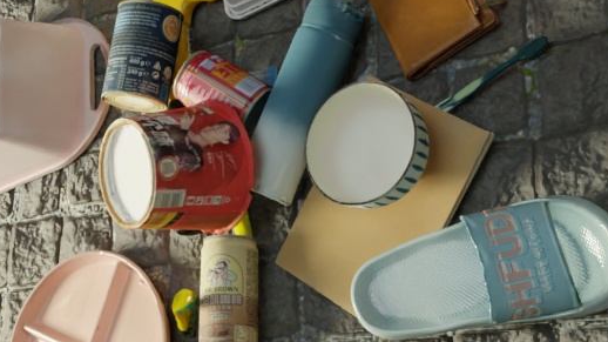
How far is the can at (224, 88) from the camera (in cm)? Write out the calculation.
Edges: (178, 70), (261, 108)
Real size across the line of sight: about 9.6 cm
Apparent size = sqrt((261 - 178)^2 + (108 - 70)^2) = 91 px
Focal length: about 1080 px
Distance from the camera = focal length * real size / apparent size = 1080 * 9.6 / 91 = 113.9 cm
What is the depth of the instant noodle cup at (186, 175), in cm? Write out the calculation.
Edges: (98, 166), (255, 166)
Real size across the line of sight: about 15.5 cm
Apparent size = 255 - 98 = 157 px
Distance from the camera = focal length * real size / apparent size = 1080 * 15.5 / 157 = 106.6 cm
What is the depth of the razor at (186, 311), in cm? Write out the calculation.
Edges: (189, 289), (180, 333)
Real size across the line of sight: about 4.5 cm
Apparent size = sqrt((189 - 180)^2 + (333 - 289)^2) = 45 px
Distance from the camera = focal length * real size / apparent size = 1080 * 4.5 / 45 = 108.0 cm
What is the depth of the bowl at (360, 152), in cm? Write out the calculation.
Edges: (367, 80), (367, 208)
Real size across the line of sight: about 11.8 cm
Apparent size = 208 - 80 = 128 px
Distance from the camera = focal length * real size / apparent size = 1080 * 11.8 / 128 = 99.6 cm
